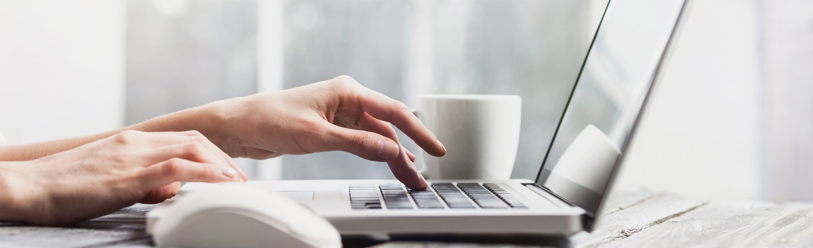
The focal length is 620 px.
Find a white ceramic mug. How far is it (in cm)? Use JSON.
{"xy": [471, 135], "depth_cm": 50.1}
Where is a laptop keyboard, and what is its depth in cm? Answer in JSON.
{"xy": [432, 197], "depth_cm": 35.6}
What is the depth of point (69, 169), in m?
0.335
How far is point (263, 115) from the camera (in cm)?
45.1
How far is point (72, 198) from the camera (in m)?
0.330
